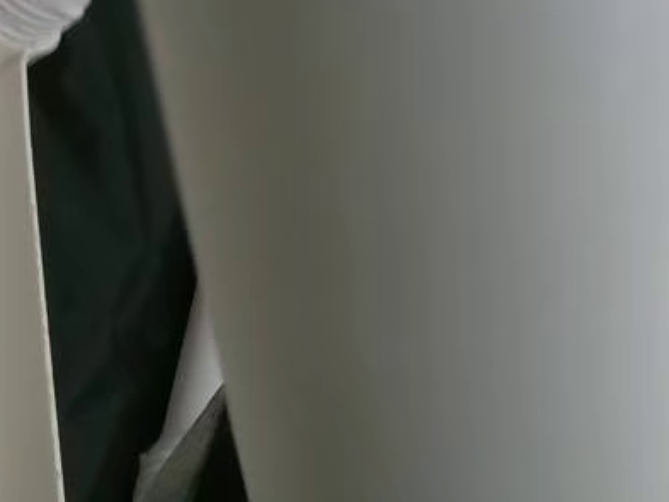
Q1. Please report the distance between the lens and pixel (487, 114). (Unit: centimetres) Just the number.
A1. 4.6

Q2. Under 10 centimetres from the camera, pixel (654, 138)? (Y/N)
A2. Y

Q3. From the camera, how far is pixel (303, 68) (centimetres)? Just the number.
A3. 4.9

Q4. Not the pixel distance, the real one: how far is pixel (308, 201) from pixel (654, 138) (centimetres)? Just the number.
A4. 2.5

